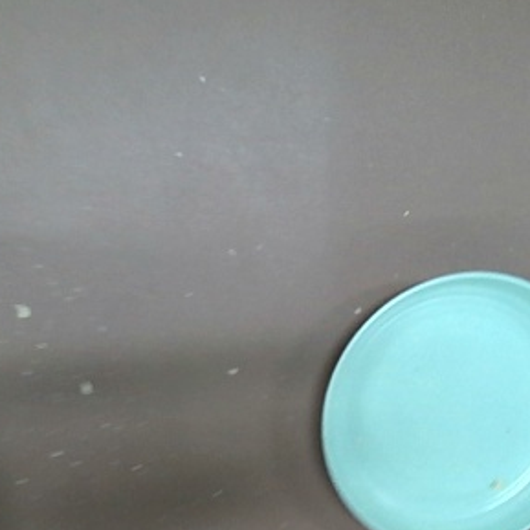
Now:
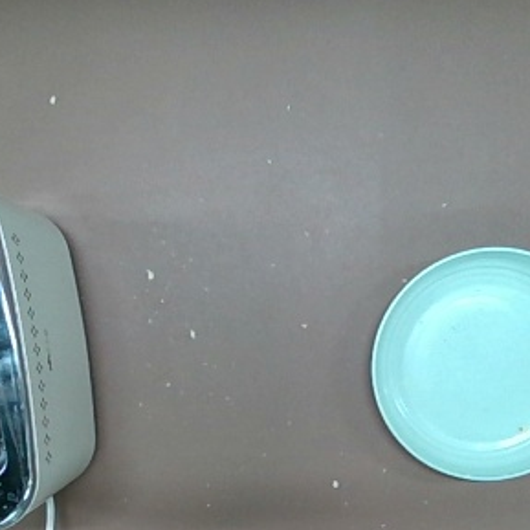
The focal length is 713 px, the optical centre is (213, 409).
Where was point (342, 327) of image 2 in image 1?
[280, 371]
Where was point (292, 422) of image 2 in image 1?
[221, 492]
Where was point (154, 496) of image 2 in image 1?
out of view
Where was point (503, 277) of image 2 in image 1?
[478, 305]
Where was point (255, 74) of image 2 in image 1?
[156, 30]
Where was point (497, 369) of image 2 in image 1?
[469, 416]
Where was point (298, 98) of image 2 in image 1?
[215, 66]
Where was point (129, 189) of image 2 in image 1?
out of view
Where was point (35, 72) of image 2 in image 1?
out of view
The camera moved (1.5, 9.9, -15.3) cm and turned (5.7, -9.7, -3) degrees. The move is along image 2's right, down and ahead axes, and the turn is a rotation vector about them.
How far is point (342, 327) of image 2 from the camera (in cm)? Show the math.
Same point in image 1: (280, 371)
Lens distortion: small
With the camera's turn undone = (280, 371) rotated by (-5.7, 9.7, 3) degrees = (405, 449)
Parallax in y = 449 - 327 = 122 px
Pixels from centre = 449 - 409 = 40 px
Depth = (focal length * move down - pixels from centre * move ahead) / parallax = (713 * 9.9 - 40 * (-15.3)) / 122 = (7058.7 - (-612)) / 122 = 7670.7 / 122 = 62.9 cm
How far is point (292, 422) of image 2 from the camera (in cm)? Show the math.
Same point in image 1: (221, 492)
Lens distortion: small
With the camera's turn undone = (221, 492) rotated by (-5.7, 9.7, 3) degrees = (338, 571)
Parallax in y = 571 - 422 = 149 px
Pixels from centre = 571 - 409 = 162 px
Depth = (focal length * move down - pixels from centre * move ahead) / parallax = (713 * 9.9 - 162 * (-15.3)) / 149 = (7058.7 - (-2478.6)) / 149 = 9537.3 / 149 = 64.0 cm
